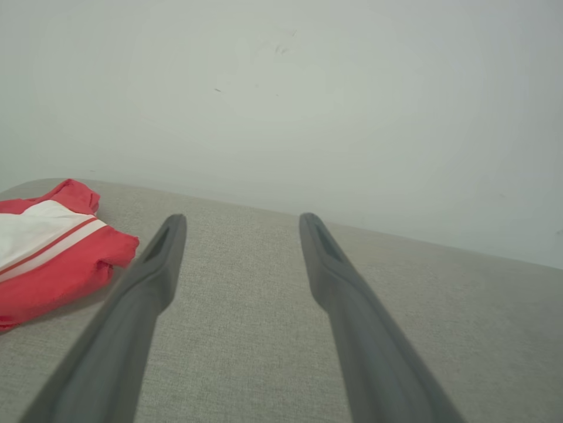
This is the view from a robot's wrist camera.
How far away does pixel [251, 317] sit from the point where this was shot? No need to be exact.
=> ~11 in
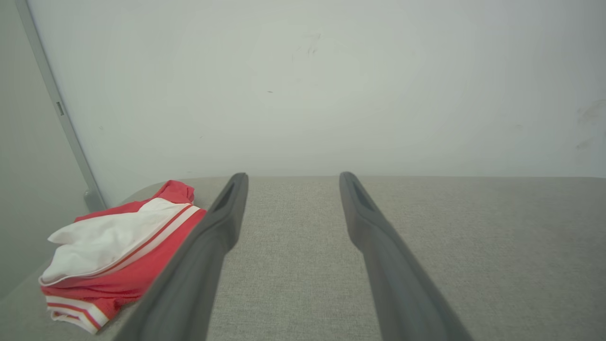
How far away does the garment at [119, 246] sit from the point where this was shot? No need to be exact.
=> ~10 in
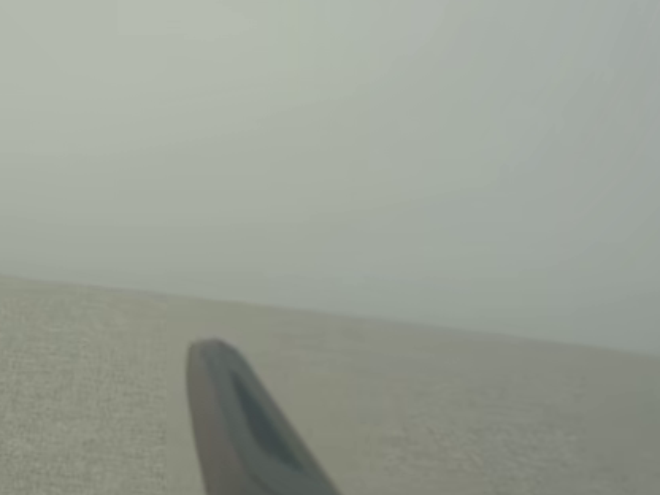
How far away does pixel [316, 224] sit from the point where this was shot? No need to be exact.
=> ~27 in
